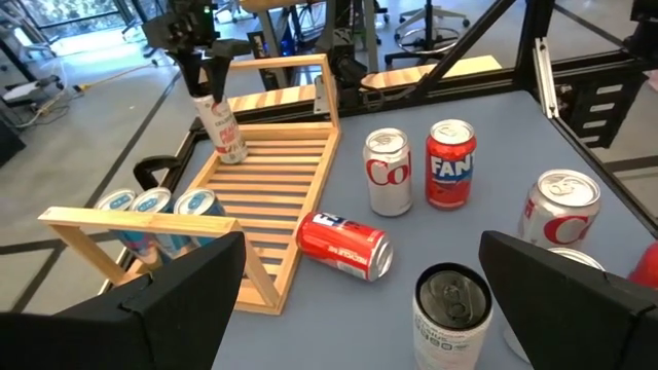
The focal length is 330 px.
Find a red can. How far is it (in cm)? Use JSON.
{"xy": [450, 139], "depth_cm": 42.1}
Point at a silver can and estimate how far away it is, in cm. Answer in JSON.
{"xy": [562, 201], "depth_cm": 33.1}
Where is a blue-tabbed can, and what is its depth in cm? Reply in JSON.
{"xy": [197, 201], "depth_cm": 37.3}
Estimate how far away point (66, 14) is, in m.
3.630
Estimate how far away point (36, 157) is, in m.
2.529
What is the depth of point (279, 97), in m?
0.769
